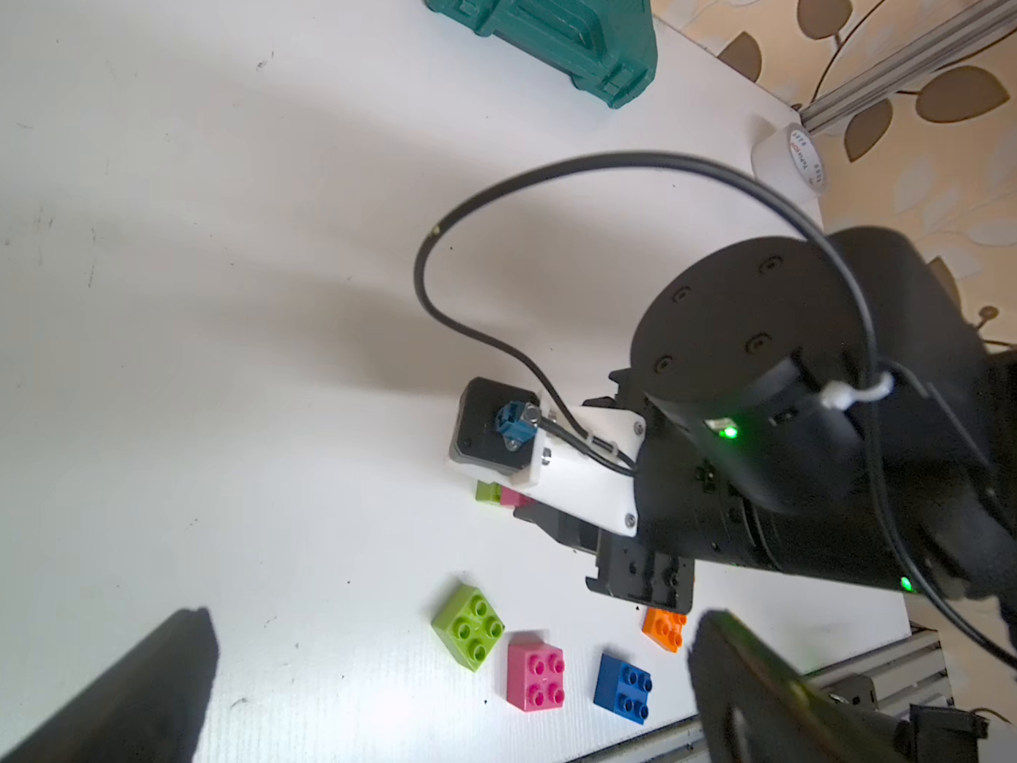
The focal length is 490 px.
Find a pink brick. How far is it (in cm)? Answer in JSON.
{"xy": [535, 660], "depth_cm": 31.1}
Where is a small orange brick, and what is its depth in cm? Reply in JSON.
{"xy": [657, 629], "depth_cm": 38.1}
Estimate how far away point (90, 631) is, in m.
0.223
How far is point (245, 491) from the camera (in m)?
0.268
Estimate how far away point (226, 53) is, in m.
0.316
